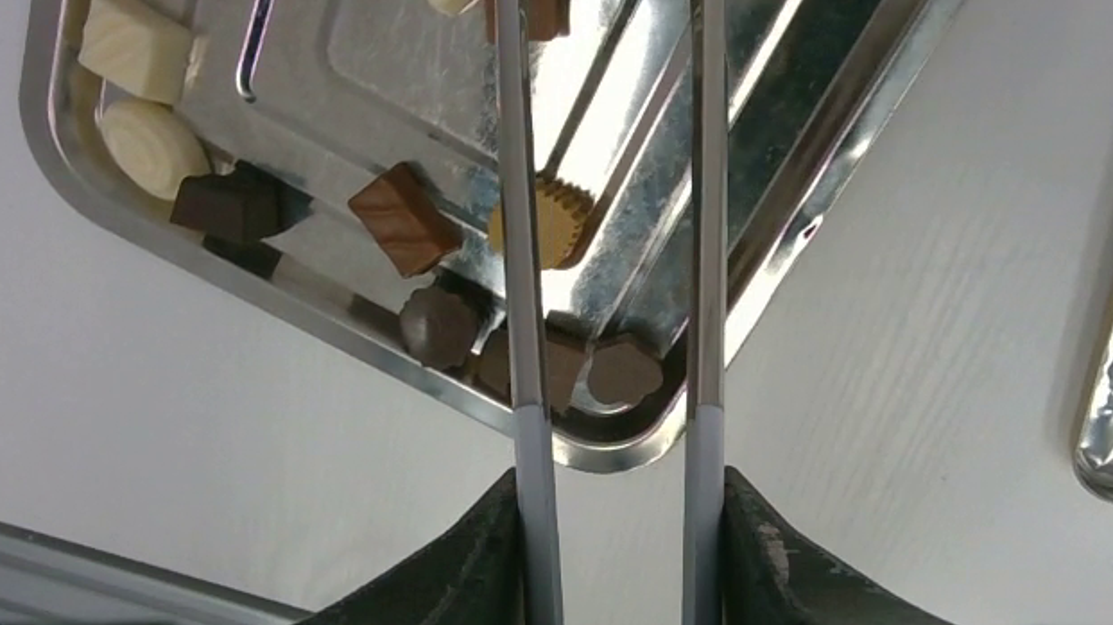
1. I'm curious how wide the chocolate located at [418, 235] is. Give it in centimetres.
The chocolate located at [418, 235]: about 2.2 cm.
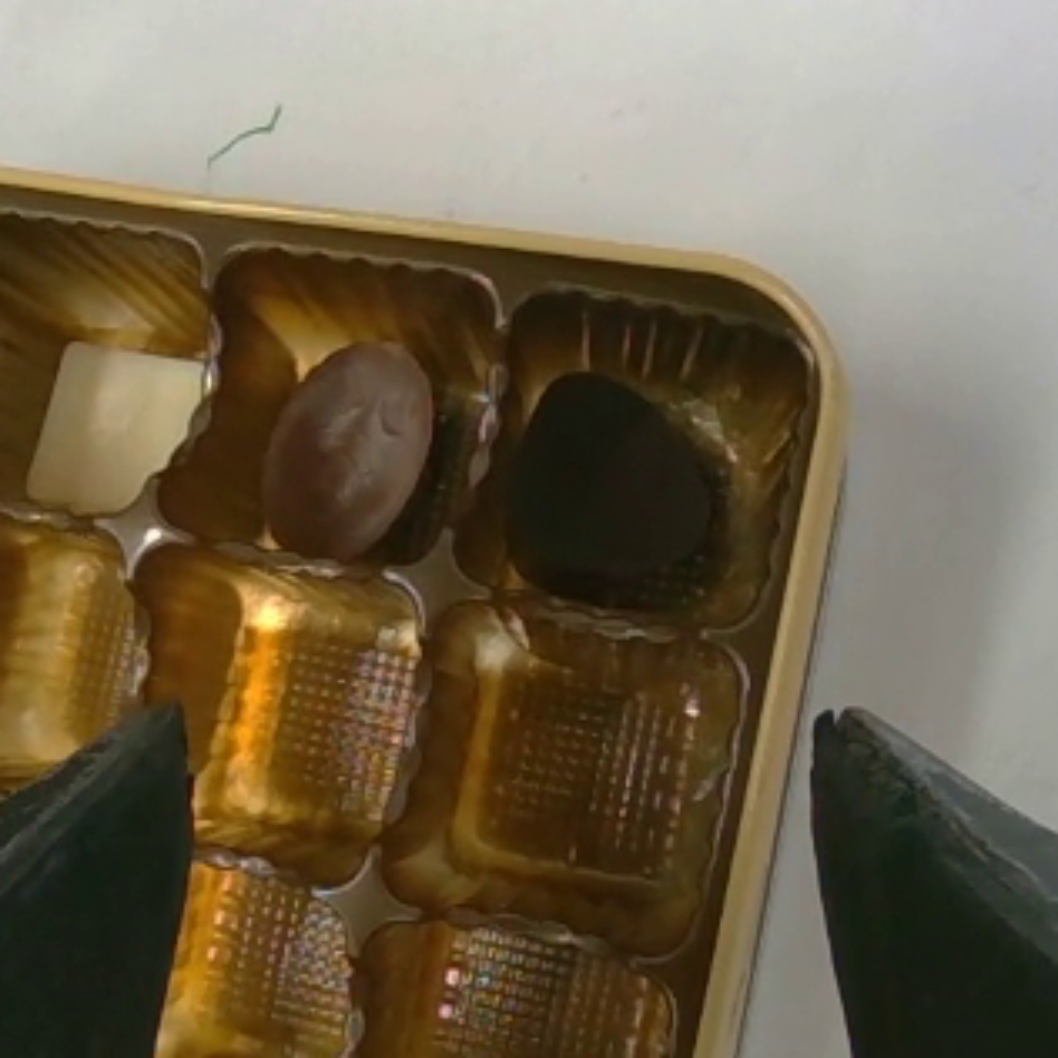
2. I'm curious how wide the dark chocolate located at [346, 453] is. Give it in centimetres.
The dark chocolate located at [346, 453]: about 2.4 cm.
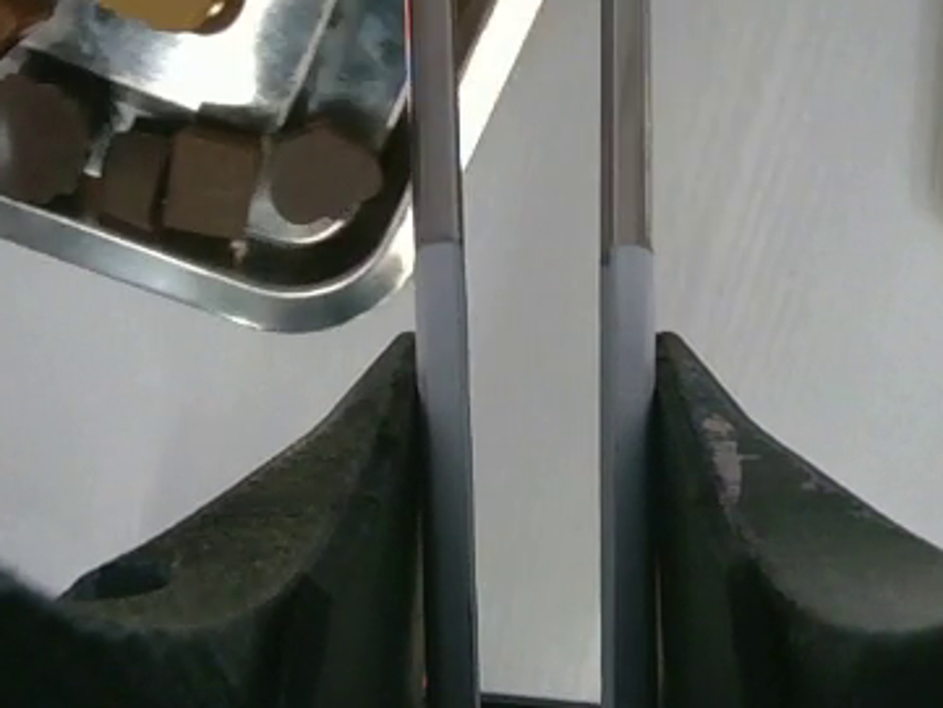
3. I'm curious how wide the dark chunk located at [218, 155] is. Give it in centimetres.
The dark chunk located at [218, 155]: about 2.1 cm.
